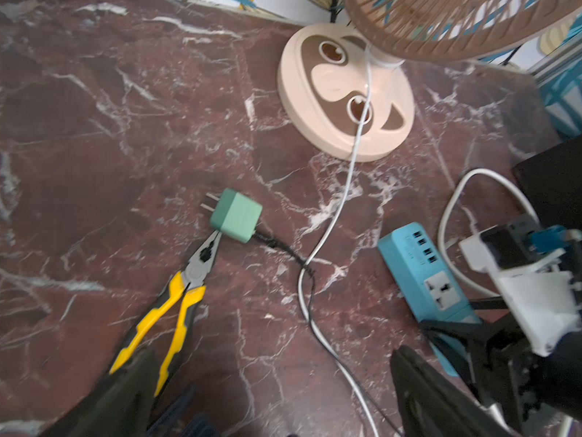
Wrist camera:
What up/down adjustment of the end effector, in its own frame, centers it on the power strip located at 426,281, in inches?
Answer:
4.2 down
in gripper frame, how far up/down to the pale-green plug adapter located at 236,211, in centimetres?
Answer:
2.3 down
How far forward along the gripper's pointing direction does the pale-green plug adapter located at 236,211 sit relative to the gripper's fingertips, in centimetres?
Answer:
17.0
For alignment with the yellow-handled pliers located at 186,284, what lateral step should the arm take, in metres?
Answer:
0.085 left
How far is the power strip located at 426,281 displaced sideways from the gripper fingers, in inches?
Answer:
7.1 right
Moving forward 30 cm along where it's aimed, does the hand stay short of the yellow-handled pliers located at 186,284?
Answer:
No.
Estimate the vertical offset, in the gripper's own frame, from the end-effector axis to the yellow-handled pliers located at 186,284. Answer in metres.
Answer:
0.073 down
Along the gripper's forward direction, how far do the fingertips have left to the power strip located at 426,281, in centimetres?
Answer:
16.4
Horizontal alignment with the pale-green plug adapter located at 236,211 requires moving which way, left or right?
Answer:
left
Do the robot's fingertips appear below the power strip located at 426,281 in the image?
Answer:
Yes.
